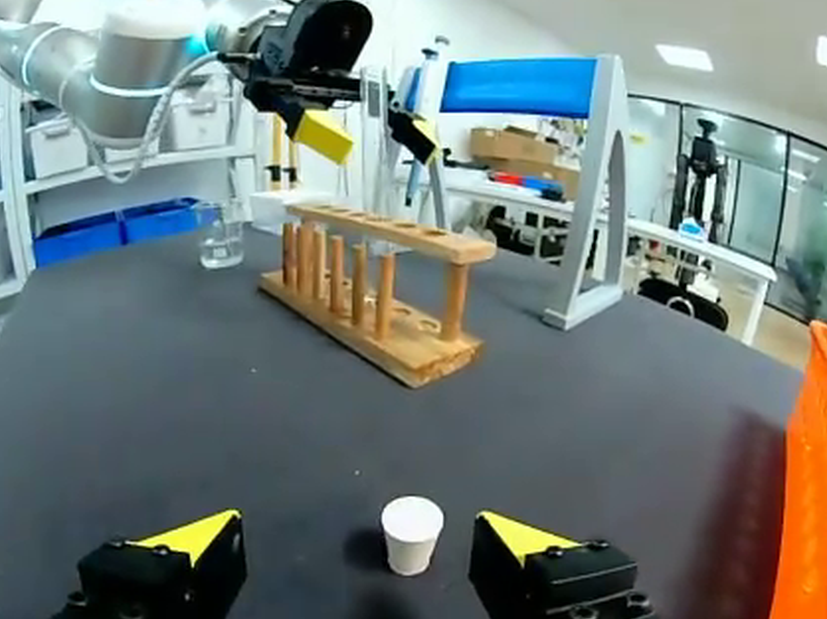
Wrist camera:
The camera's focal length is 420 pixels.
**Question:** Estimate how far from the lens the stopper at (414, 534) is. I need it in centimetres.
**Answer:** 13.0 centimetres.

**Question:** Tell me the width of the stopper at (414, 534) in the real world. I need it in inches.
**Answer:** 0.7 inches.

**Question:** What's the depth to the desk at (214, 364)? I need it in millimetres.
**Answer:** 281 millimetres.

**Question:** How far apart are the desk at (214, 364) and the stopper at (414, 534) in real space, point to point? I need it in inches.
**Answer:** 8.0 inches.

